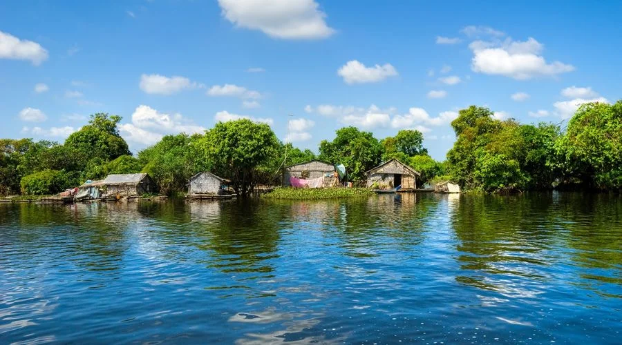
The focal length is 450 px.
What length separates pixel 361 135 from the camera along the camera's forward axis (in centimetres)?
6638

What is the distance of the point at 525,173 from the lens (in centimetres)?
5294

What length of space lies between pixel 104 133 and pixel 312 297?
2735 inches

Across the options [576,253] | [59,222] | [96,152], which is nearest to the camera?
[576,253]

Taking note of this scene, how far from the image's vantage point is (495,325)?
8.66m

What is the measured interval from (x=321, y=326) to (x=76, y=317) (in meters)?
5.36

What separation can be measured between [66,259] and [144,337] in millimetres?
9127

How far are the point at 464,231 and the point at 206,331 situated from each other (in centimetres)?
1529

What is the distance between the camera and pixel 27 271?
549 inches

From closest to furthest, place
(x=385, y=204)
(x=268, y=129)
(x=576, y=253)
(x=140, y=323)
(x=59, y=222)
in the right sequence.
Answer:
(x=140, y=323)
(x=576, y=253)
(x=59, y=222)
(x=385, y=204)
(x=268, y=129)

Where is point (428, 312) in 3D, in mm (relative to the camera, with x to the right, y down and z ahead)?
(2498, 2967, 9445)

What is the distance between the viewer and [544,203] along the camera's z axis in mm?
36344

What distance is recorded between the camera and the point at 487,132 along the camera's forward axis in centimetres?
5688

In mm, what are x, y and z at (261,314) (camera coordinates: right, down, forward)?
(-1048, 3013, 9453)

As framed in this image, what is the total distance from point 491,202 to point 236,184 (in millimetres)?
28214

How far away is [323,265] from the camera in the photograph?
1401cm

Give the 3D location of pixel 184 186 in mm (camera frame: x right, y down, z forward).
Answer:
(-15806, 1766, 55531)

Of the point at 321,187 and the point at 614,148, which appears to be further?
the point at 321,187

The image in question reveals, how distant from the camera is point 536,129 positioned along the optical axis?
55.4m

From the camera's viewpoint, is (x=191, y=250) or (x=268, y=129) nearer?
(x=191, y=250)

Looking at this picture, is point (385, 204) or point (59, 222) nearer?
point (59, 222)

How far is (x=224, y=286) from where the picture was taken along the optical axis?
11.8m

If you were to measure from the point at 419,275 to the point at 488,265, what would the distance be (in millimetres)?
2655
